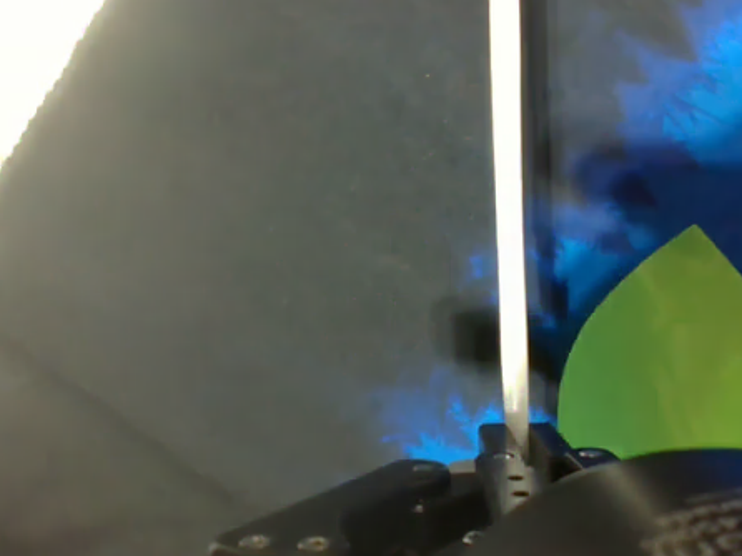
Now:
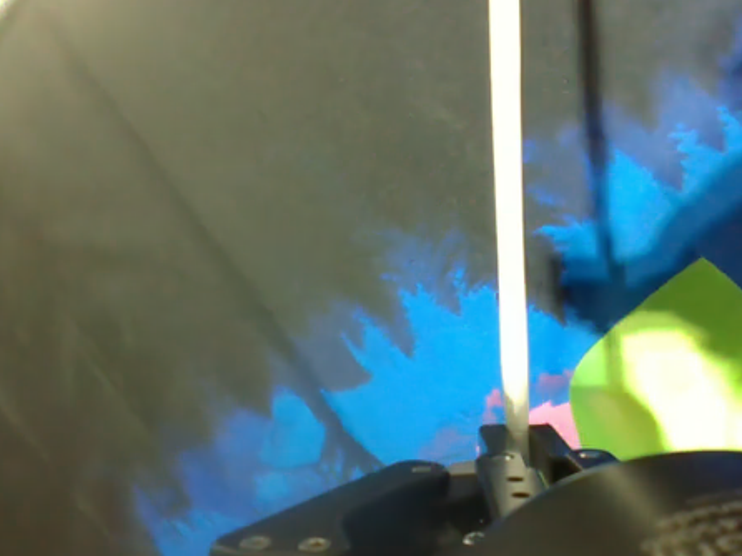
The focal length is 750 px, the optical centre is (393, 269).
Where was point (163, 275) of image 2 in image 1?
[152, 526]
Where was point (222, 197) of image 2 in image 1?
[191, 419]
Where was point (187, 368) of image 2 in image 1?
out of view
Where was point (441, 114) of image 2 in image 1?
[385, 259]
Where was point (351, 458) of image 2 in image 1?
out of view
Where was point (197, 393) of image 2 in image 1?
out of view
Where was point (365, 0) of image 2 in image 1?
[277, 182]
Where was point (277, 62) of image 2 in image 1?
[209, 267]
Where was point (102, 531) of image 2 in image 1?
out of view
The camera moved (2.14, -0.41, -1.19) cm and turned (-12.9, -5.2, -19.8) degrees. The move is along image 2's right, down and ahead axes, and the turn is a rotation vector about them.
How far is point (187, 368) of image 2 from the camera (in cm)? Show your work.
In image 1: out of view, so can't triangulate
Estimated depth ≈ 47.5 cm
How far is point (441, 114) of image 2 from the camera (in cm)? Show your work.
In image 1: (385, 259)
Lens distortion: small
Corrected for the turn = (385, 259) rotated by (12.9, 5.2, 19.8) degrees = (487, 99)
Shift in x = 487 - 441 = 46 px
Pixels from centre = 487 - 393 = 94 px
Depth = (focal length · move right - pixels from centre · move ahead) / shift = (750 · 2.14 - 94 · (-1.19)) / 46 = (1605 - (-111.86)) / 46 = 1716.86 / 46 = 37.3 cm
